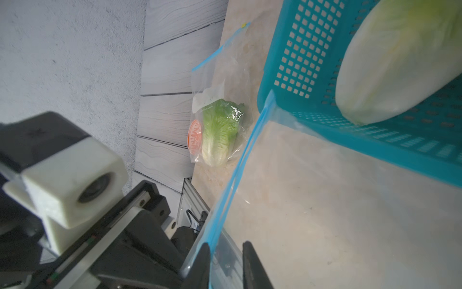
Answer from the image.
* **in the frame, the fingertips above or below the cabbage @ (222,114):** below
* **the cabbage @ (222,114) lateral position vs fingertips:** left: 1.7 centimeters
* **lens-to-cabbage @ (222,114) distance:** 38.3 centimeters
